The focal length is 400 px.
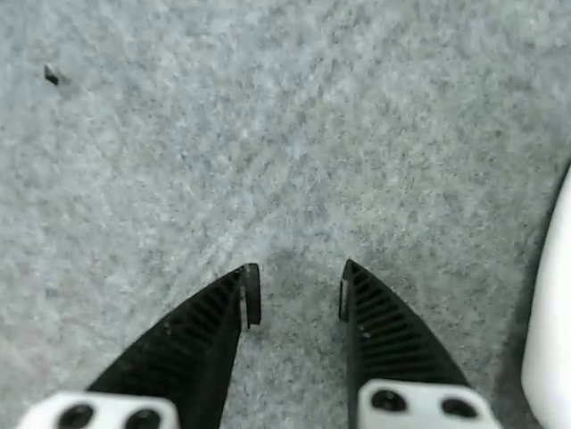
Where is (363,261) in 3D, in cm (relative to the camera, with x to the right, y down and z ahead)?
(3.0, 1.7, 13.7)

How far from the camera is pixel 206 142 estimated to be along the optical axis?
5.25 inches

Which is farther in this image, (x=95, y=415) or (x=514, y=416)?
(x=514, y=416)

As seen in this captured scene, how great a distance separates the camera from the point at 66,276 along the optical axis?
135 mm

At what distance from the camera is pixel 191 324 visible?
0.324ft

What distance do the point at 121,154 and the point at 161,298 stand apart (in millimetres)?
50

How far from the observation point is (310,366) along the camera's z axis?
5.43 inches

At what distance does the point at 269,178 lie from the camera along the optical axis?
5.29 inches

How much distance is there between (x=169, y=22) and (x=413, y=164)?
9.2 cm

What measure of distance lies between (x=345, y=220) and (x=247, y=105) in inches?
1.97

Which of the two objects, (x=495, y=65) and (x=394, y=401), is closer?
(x=394, y=401)

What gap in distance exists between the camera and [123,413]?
0.071m

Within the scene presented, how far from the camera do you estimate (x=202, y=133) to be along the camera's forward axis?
13.3 cm

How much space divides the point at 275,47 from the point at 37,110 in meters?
0.079

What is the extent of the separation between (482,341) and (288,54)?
11.7 centimetres

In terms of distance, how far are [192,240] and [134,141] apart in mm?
37

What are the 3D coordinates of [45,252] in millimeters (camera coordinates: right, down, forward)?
(-76, 14, 134)

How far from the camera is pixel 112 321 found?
13.6 centimetres

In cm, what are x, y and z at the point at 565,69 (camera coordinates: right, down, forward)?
(9.8, -4.7, 13.7)

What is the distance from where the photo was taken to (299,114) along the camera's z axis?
134mm

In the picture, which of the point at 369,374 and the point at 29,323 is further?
the point at 29,323
